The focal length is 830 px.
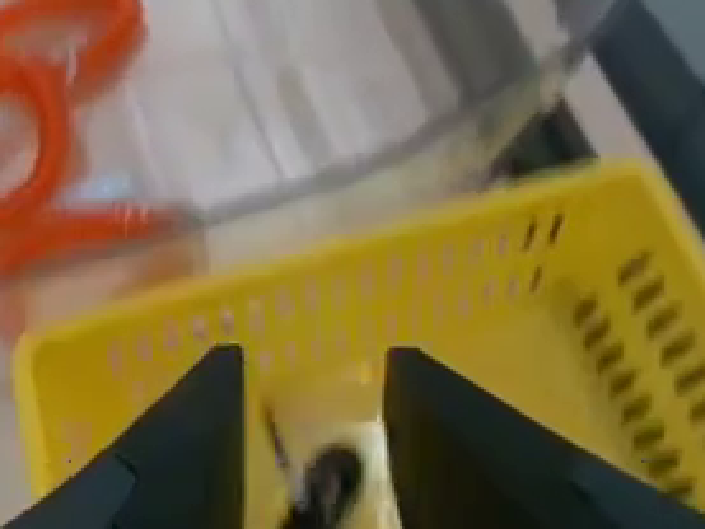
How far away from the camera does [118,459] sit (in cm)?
7.2

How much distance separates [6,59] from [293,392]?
14.2 cm

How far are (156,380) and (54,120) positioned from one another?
0.326ft

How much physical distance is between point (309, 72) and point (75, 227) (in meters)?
0.091

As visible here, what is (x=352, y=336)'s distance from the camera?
0.707 ft

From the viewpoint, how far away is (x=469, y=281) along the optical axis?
0.700 ft

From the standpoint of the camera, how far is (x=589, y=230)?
21.0 centimetres

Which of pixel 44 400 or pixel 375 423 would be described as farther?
pixel 375 423

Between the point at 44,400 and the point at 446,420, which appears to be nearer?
the point at 446,420

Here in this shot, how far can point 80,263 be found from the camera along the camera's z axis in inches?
9.40

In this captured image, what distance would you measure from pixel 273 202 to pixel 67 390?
0.308 ft

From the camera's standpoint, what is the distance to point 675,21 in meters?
1.201

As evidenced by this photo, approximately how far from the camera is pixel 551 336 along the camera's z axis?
232 millimetres

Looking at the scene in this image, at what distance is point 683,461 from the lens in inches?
8.05

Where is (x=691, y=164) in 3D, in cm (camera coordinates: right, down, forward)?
(23.4, -7.1, 61.6)

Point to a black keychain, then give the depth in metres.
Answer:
[296, 525], 0.208 metres

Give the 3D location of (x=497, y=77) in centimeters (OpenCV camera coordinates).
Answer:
(4.4, -5.8, 26.2)
